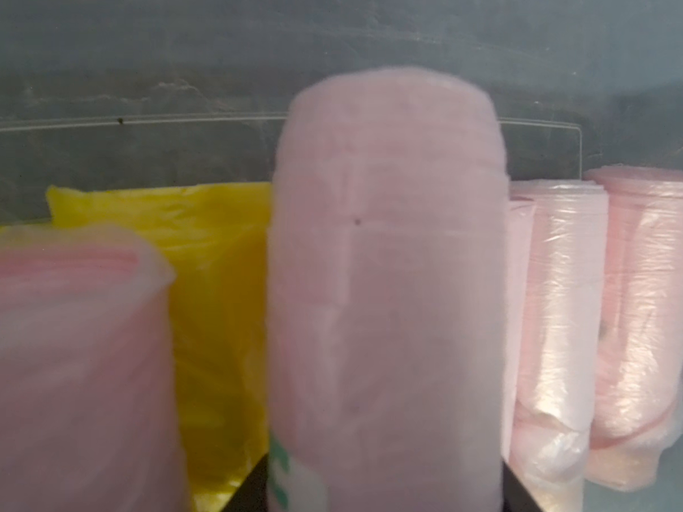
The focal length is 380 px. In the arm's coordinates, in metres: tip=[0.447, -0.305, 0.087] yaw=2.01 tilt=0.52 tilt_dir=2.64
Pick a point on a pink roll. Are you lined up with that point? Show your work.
Pink roll: at (664, 204)
Going straight down, the gripper lands at: (300, 360)
Offset right in the picture ≈ 0.123 m
Offset up in the picture ≈ 0.060 m
Picture right, in the arm's axes = (cos(yaw), sin(yaw)) = (cos(2.01), sin(2.01)) = (-0.425, 0.905)
Picture up, in the arm's axes = (-sin(yaw), cos(yaw)) = (-0.905, -0.425)
Move = offset right × picture right + offset up × picture up = 0.123 × (-0.425, 0.905) + 0.060 × (-0.905, -0.425) = (-0.107, 0.086) m
Target = tip + move = (0.447, -0.305) + (-0.107, 0.086) = (0.340, -0.219) m
Length of the move = √((-0.107)² + 0.086²) = 0.137 m
Lined up (within 0.02 m)? 0.137 ≥ 0.02, so no
